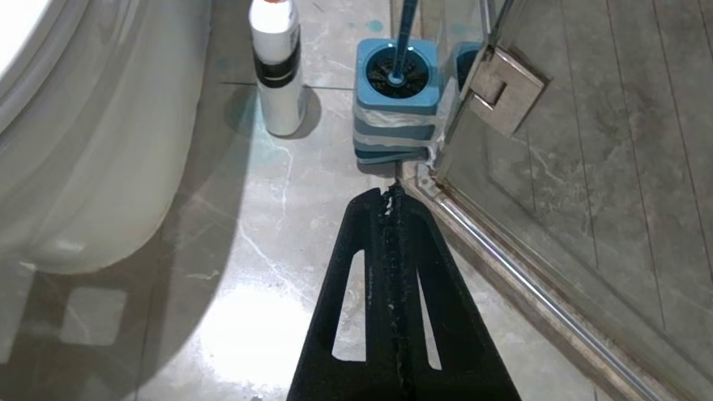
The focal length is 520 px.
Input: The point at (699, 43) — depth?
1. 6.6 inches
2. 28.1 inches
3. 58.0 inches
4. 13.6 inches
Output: 4. 13.6 inches
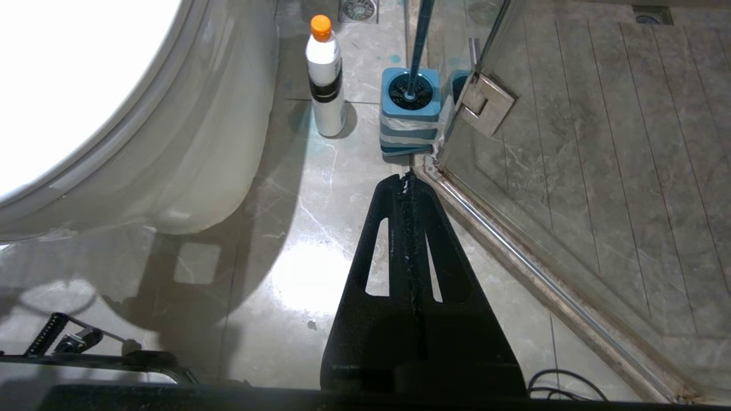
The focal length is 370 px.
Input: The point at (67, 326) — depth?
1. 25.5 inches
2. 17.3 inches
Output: 1. 25.5 inches
